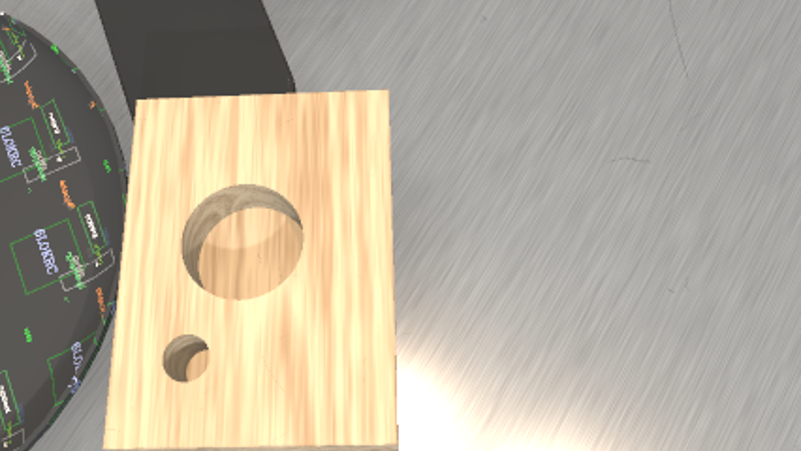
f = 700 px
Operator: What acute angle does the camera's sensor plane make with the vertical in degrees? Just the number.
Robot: 69
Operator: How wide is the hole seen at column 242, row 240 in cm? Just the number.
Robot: 4
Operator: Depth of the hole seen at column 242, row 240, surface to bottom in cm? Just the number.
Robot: 2
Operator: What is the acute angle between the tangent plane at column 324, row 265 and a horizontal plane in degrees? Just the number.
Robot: 0
